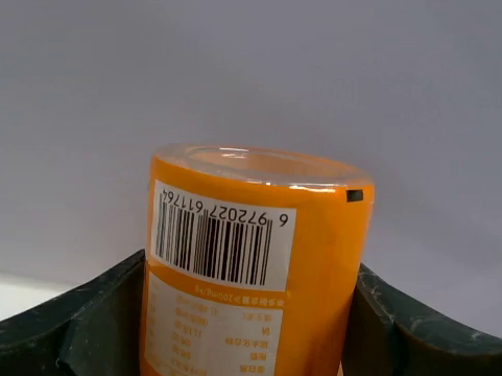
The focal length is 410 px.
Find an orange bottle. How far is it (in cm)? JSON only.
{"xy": [258, 230], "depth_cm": 8.6}
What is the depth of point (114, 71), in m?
0.30
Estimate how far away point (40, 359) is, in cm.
6.9
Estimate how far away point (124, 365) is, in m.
0.11
